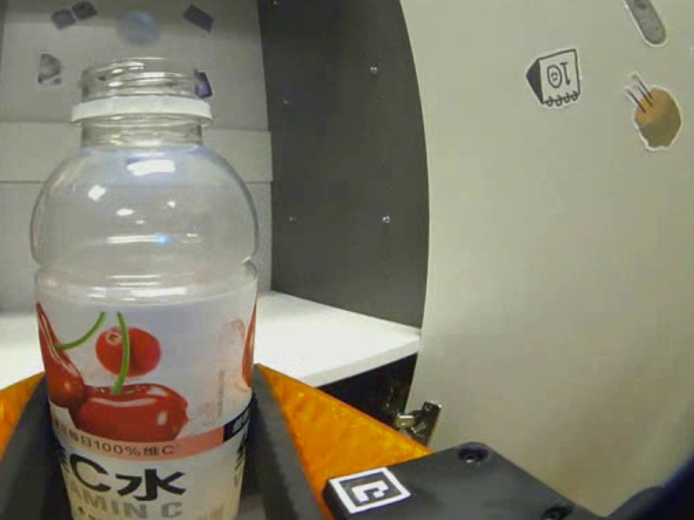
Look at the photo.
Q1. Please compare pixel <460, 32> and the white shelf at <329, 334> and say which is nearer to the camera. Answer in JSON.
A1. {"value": "pixel <460, 32>"}

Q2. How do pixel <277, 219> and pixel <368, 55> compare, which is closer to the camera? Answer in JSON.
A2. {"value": "pixel <368, 55>"}

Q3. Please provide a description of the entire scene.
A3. A clear plastic bottle without a cap, bearing a label with red cherries, stands between the dark jaws of a gripper with orange parts. Behind it is an open cabinet with a white shelf and a dark side panel. To the right, a pale door is decorated with several stickers.

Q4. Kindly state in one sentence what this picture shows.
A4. The picture shows a gripper holding an uncapped clear plastic bottle in front of an open cabinet.

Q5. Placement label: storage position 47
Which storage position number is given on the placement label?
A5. The placement label gives storage position 47.

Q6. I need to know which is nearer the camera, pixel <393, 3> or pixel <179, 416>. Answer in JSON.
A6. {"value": "pixel <179, 416>"}

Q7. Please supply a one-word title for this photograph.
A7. Bottle

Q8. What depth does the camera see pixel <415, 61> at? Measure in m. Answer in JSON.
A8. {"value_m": 0.361}

